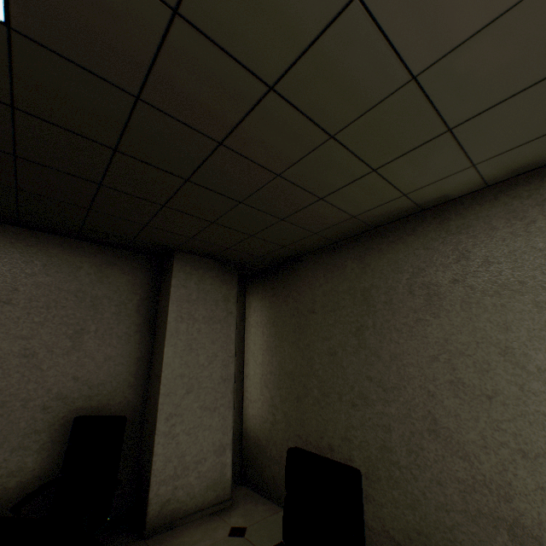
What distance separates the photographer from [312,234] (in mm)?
3076

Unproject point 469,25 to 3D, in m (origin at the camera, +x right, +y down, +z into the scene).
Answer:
(0.82, -1.03, 1.13)

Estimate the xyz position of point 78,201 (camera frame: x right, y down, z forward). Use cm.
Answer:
(-172, -63, 241)

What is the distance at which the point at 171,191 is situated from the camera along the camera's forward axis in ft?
7.43

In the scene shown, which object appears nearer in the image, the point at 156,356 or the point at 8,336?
the point at 8,336

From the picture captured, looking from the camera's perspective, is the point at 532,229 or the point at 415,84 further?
the point at 532,229

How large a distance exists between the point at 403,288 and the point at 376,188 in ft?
3.28

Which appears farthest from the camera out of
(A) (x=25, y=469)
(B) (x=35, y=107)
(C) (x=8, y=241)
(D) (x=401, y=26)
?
(C) (x=8, y=241)

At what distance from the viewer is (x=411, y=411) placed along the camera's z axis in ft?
7.70

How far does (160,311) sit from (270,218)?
1.90 m

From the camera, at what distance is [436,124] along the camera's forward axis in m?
1.63

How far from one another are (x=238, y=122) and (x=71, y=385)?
3.08 m

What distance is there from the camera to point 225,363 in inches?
143

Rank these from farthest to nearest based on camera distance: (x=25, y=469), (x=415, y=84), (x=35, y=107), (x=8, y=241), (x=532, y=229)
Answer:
(x=8, y=241), (x=25, y=469), (x=532, y=229), (x=35, y=107), (x=415, y=84)

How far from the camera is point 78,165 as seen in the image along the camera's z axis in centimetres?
195

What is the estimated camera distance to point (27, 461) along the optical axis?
2.53m

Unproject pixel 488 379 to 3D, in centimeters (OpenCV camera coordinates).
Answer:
(158, 78, 200)

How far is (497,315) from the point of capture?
2.03 m

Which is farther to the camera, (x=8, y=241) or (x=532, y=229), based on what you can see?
(x=8, y=241)

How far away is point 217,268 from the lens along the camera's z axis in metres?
3.89

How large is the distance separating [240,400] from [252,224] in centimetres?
273

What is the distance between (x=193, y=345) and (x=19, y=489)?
75.1 inches

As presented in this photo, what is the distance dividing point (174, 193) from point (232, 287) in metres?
1.92
